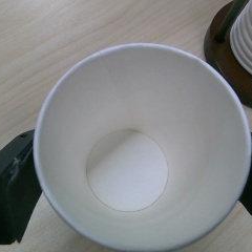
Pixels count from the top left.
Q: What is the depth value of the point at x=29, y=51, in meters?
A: 0.180 m
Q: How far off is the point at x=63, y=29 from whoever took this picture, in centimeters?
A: 18.9 cm
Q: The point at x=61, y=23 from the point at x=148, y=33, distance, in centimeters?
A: 7.5 cm
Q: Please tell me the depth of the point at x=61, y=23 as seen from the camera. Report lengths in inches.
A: 7.5 in
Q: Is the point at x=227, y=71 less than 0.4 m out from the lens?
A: yep
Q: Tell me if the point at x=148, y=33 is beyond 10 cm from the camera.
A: yep
